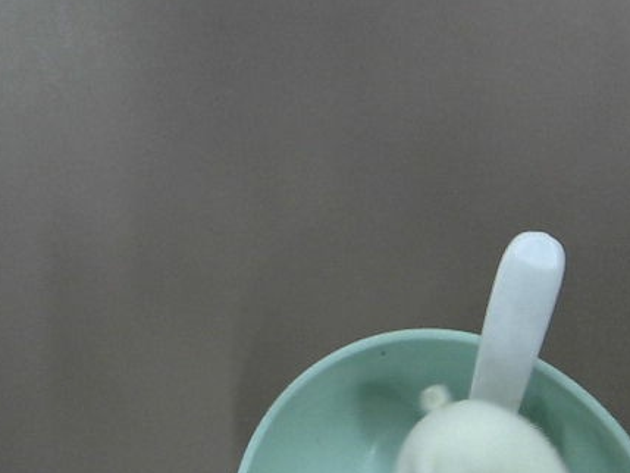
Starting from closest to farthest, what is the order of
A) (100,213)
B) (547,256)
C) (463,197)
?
(547,256) < (463,197) < (100,213)

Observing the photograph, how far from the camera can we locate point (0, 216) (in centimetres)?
34.3

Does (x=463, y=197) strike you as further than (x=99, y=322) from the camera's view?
No

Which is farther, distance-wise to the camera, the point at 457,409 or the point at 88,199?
the point at 88,199

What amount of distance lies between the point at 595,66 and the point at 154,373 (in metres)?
0.220

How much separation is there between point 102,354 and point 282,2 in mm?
177

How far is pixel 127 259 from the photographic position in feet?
1.028

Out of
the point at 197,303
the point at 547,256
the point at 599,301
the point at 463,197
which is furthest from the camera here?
the point at 197,303

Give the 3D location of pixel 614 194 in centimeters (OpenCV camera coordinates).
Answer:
(10.8, -1.5, 24.1)

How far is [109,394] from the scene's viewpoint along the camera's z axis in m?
0.309

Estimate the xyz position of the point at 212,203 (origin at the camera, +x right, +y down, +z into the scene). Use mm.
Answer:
(-45, -15, 300)

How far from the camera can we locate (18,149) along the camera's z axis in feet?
1.125

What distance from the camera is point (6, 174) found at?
0.344 metres

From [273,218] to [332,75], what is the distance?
0.065 m

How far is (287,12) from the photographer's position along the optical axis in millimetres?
295

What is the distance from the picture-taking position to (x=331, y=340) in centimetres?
27.4

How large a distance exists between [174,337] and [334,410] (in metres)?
0.094

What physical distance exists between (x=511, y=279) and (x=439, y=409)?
4.8 centimetres

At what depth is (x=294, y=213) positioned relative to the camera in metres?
0.285

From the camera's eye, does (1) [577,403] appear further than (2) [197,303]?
No

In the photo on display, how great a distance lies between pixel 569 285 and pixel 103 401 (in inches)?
8.04

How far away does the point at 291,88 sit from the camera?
29.1cm

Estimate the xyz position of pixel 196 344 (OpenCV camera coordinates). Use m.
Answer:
(-0.051, 0.046, 0.297)
